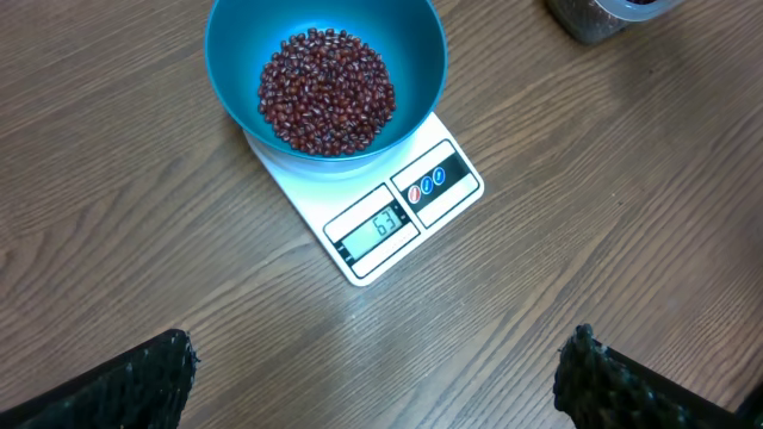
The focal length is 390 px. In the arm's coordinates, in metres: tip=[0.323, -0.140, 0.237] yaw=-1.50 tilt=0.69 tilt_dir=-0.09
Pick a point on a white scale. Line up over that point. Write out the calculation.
White scale: pixel (374, 203)
Where the gripper would land: (343, 317)
Gap right in the picture ≈ 0.022 m
Gap up in the picture ≈ 0.096 m
Picture right, in the arm's axes = (cos(yaw), sin(yaw)) = (cos(-1.50), sin(-1.50)) = (0.071, -0.997)
Picture up, in the arm's axes = (-sin(yaw), cos(yaw)) = (0.997, 0.071)
Move = gap right × picture right + gap up × picture up = 0.022 × (0.071, -0.997) + 0.096 × (0.997, 0.071) = (0.097, -0.015) m
New position = tip + move = (0.323, -0.140) + (0.097, -0.015) = (0.420, -0.155) m
Distance to move = √(0.097² + (-0.015)²) = 0.098 m
Lined up before the move (within 0.02 m)? 0.098 ≥ 0.02, so no
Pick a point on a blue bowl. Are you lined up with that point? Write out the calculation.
Blue bowl: pixel (396, 24)
Where the gripper would land: (343, 317)
Gap right in the picture ≈ 0.032 m
Gap up in the picture ≈ 0.234 m
Picture right, in the arm's axes = (cos(yaw), sin(yaw)) = (cos(-1.50), sin(-1.50)) = (0.071, -0.997)
Picture up, in the arm's axes = (-sin(yaw), cos(yaw)) = (0.997, 0.071)
Move = gap right × picture right + gap up × picture up = 0.032 × (0.071, -0.997) + 0.234 × (0.997, 0.071) = (0.236, -0.015) m
New position = tip + move = (0.323, -0.140) + (0.236, -0.015) = (0.559, -0.155) m
Distance to move = √(0.236² + (-0.015)²) = 0.236 m
Lined up (within 0.02 m)? 0.236 ≥ 0.02, so no
